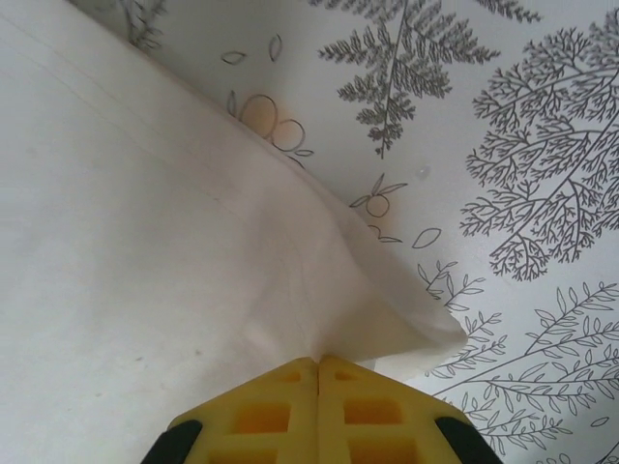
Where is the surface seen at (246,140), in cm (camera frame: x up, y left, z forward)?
(2.7, 1.9, 11.0)

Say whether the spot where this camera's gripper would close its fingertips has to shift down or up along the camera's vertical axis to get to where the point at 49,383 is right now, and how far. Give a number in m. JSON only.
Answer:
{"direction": "down", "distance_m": 0.020}

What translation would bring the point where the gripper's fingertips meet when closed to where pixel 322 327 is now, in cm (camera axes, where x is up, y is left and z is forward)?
(0.8, -0.2, 1.6)

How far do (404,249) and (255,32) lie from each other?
2.99 inches

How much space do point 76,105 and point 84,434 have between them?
0.118 meters

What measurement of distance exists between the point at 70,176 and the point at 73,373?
0.235ft

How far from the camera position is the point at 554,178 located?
4.17 inches

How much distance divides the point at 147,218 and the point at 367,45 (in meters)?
0.084

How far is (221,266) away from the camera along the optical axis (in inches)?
4.72

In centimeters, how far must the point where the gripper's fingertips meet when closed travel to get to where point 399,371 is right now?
3.6

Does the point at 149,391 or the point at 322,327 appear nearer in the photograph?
the point at 322,327

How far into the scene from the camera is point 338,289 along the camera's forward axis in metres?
0.110

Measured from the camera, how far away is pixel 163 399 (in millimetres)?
134

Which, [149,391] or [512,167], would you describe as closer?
[512,167]

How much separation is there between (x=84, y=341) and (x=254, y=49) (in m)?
0.114

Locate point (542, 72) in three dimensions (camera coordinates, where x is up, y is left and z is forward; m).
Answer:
(0.043, -0.062, 0.100)

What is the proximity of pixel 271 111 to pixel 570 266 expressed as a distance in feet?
0.325

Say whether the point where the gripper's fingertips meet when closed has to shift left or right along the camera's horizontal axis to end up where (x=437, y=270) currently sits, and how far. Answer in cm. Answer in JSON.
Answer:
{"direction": "right", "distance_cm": 3.7}

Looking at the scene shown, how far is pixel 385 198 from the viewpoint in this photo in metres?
0.111

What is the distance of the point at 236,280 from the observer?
12.0 centimetres

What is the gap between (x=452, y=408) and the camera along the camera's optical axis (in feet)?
0.217

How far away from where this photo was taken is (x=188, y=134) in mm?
111

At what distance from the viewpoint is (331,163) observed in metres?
0.111

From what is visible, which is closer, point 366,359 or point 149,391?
point 366,359

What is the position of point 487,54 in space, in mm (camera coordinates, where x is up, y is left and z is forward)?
(48, -47, 101)
